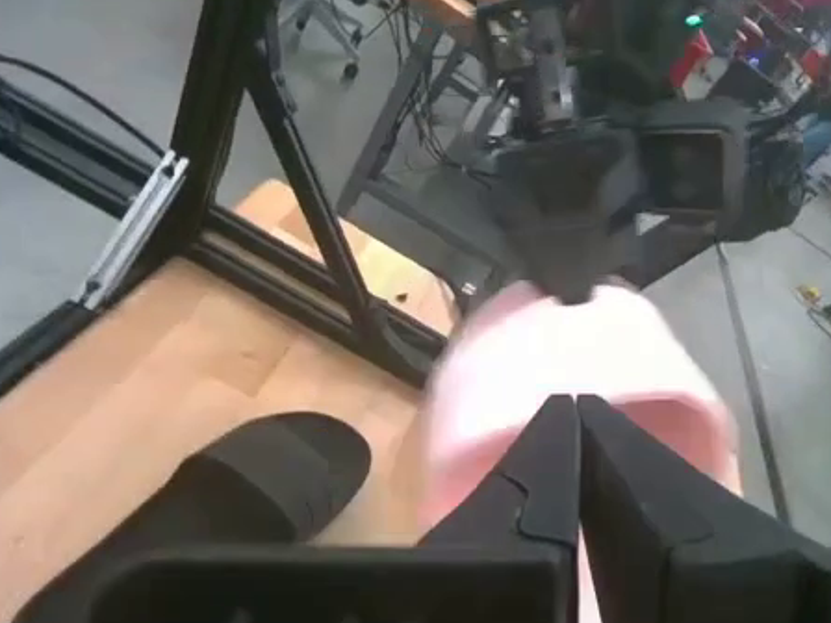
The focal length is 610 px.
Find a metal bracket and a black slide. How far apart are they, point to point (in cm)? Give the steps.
Metal bracket: at (132, 230), depth ≈ 51.5 cm
Black slide: at (260, 490), depth ≈ 40.5 cm
Gap across the image ≈ 24.8 cm
Depth gap = 51.5 − 40.5 = 11.0 cm
Distance = √(gap across the image² + depth gap²) = √(24.8² + 11.0²) = 27.1 cm
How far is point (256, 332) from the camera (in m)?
0.580
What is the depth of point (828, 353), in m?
3.762
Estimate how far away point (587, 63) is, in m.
0.257
